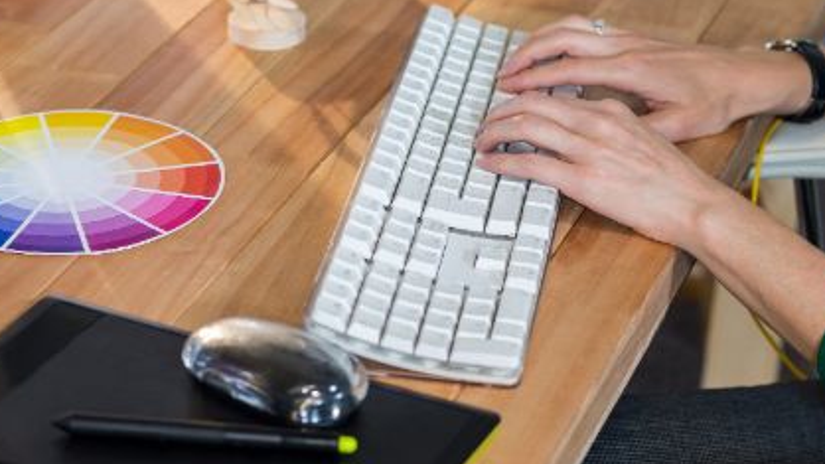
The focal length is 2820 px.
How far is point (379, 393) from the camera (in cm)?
154.0
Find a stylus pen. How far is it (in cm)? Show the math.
Location: (204, 433)
Endpoints: (54, 421), (358, 445)
Span in the image = √((358 − 54)² + (445 − 421)²) = 305 px
Real span ≈ 16.0 cm
Distance from the camera = focal length × real span ÷ span in the image = 2820 × 16.0 ÷ 305 = 147.9 cm
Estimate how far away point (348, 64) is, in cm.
196.7
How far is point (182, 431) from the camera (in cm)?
147.9
